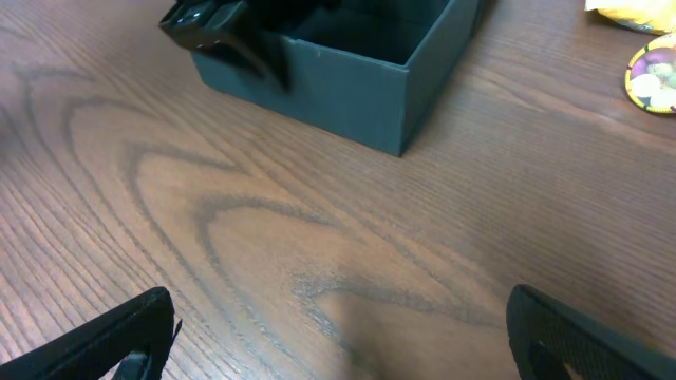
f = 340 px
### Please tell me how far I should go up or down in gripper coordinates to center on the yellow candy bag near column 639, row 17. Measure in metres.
Up 0.084 metres.

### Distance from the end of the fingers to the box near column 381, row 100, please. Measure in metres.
About 0.163 metres.

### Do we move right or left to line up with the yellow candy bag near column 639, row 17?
Right.

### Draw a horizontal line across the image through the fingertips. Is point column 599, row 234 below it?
No.

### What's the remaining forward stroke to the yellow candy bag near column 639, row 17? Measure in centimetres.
About 26.9 centimetres.

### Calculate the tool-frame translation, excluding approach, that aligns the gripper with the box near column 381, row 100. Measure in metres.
Right 0.030 metres, up 0.030 metres.

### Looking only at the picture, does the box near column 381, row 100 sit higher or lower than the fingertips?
Higher.

